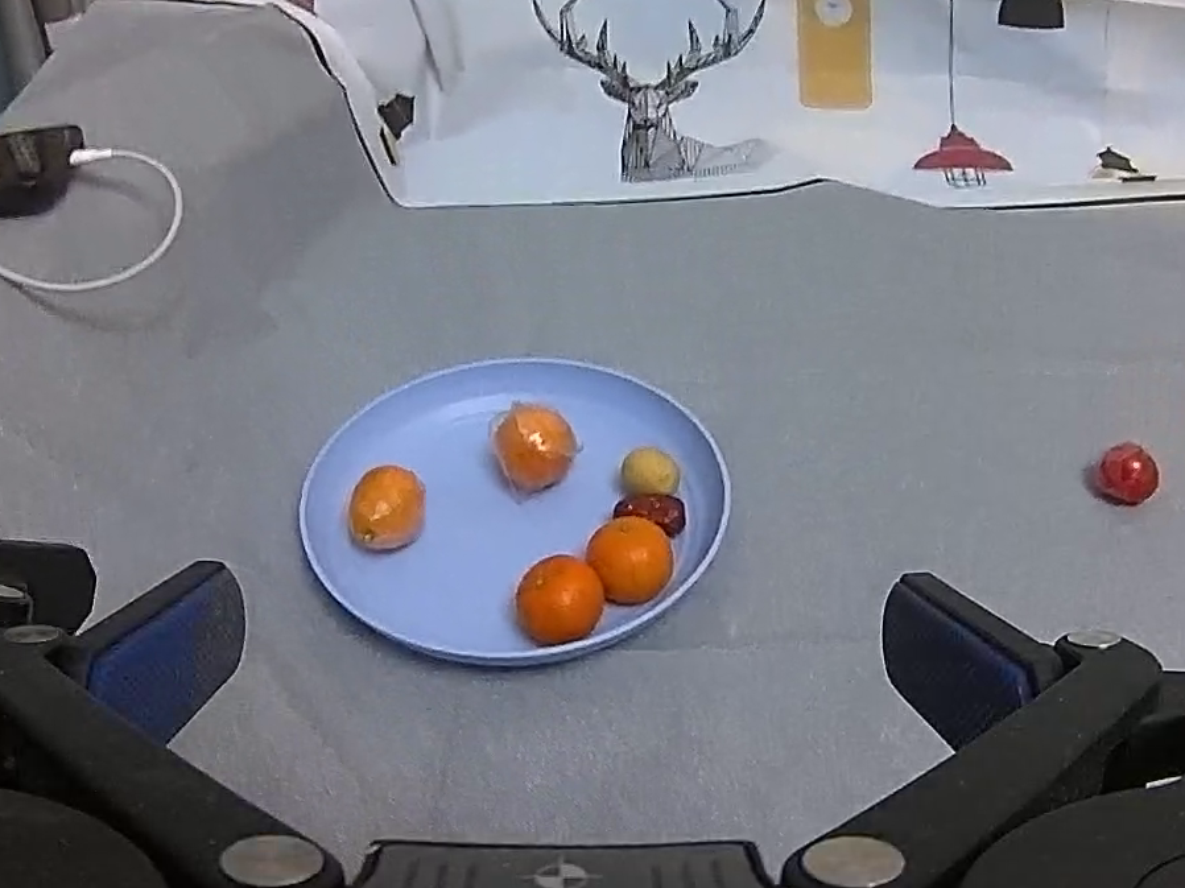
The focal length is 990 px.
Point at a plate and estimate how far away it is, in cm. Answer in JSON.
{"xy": [438, 593], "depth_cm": 41.8}
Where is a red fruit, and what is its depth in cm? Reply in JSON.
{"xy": [1127, 474], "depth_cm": 42.4}
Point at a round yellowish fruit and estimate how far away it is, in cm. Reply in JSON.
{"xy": [651, 474], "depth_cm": 45.3}
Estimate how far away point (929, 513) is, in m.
0.44
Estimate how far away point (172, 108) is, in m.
0.54
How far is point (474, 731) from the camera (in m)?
0.36
